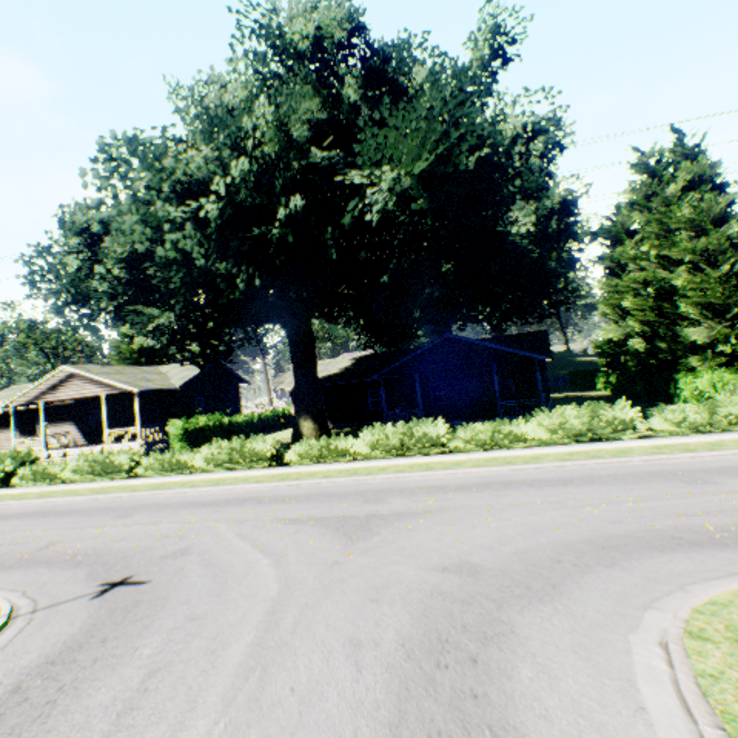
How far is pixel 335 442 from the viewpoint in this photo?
2117 centimetres

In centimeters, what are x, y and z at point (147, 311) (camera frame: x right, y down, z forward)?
(-1008, -263, 2180)

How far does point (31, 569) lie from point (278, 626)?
737cm

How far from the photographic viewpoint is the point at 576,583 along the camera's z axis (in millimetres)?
7560

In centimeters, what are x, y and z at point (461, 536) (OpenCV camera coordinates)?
(181, 331, 1013)

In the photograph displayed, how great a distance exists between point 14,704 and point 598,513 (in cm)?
1021

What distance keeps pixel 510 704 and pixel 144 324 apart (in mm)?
22213

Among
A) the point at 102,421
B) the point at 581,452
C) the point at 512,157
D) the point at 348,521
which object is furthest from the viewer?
the point at 102,421

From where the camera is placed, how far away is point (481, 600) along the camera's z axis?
732 cm

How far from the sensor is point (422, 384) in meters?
37.9

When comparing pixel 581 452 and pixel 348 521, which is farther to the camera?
pixel 581 452

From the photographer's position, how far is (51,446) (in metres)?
39.0

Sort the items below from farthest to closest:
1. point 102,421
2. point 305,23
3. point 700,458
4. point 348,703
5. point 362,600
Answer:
point 102,421 → point 305,23 → point 700,458 → point 362,600 → point 348,703

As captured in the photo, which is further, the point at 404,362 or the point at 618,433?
the point at 404,362

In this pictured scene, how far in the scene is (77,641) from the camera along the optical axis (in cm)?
725

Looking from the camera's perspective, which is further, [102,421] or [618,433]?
[102,421]

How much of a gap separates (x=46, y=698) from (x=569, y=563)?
294 inches

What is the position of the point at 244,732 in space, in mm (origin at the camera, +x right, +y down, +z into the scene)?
(-1241, 3553, 5021)

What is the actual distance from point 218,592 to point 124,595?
181cm

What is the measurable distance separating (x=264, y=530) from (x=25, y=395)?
30.6 metres

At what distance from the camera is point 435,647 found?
6.19m

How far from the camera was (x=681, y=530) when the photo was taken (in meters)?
9.26

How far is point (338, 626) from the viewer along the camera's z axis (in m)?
6.96
